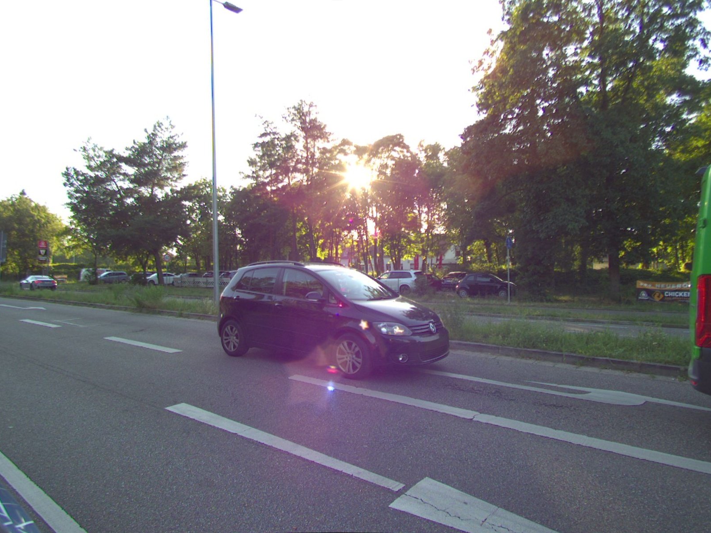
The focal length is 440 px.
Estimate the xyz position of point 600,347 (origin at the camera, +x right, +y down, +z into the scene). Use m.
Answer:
(3.81, 1.23, 7.07)

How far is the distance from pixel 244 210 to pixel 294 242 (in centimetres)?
1030

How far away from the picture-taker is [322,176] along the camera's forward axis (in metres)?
46.2

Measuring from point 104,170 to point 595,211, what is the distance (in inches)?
1445

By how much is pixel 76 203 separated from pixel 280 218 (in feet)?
64.2

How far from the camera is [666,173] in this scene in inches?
816

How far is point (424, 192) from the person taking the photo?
46.1 metres

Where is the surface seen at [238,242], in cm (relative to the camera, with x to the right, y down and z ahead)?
(-1525, -301, 5733)

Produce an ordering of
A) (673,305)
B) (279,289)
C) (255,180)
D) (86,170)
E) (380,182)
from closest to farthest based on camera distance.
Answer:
(279,289), (673,305), (86,170), (380,182), (255,180)

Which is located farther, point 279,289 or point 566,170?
point 566,170

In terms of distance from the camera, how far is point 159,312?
1448 cm

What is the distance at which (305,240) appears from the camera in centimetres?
6088

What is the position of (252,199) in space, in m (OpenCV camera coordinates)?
(-12.44, -7.89, 53.01)

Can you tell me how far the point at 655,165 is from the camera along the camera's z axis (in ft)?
62.4

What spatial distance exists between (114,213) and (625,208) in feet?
118

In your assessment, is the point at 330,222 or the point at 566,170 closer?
the point at 566,170

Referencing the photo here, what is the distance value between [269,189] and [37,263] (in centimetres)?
3505

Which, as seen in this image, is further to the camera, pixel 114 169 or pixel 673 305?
pixel 114 169

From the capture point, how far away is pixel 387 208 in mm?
43026

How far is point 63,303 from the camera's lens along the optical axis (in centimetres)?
1968

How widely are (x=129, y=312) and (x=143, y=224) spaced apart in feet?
72.1

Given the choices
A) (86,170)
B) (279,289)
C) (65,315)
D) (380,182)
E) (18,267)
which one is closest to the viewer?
(279,289)

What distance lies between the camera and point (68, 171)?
3493 centimetres
